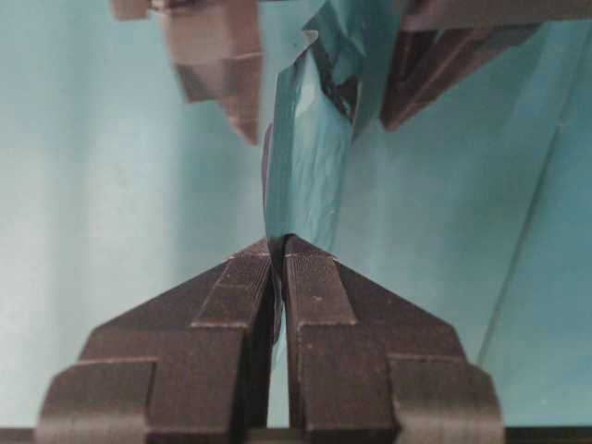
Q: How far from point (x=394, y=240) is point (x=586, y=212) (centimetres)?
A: 10.6
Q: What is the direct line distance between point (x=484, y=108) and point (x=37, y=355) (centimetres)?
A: 29.9
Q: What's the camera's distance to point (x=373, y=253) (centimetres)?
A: 33.8
